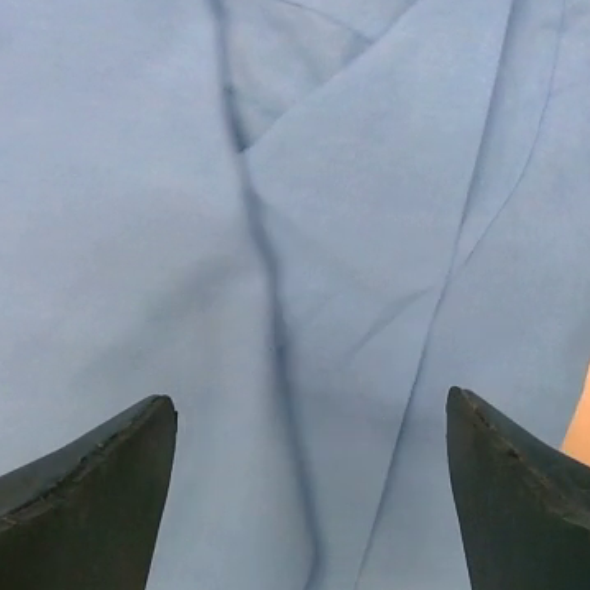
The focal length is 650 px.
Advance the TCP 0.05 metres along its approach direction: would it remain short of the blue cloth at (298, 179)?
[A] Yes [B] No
A

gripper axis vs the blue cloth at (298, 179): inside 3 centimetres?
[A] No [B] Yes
B

